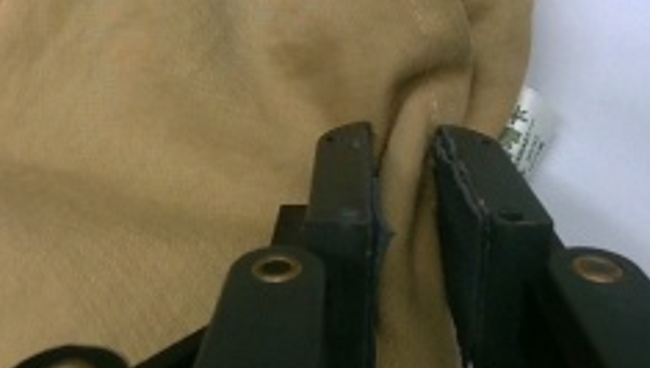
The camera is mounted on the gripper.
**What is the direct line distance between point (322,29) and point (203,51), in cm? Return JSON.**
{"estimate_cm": 2.3}

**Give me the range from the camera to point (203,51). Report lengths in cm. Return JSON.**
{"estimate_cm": 11.5}

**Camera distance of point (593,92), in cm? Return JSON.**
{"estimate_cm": 12.9}

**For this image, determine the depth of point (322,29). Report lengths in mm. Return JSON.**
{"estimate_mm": 111}

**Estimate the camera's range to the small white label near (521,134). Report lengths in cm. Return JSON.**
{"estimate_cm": 11.1}

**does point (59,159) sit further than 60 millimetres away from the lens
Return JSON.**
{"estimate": true}

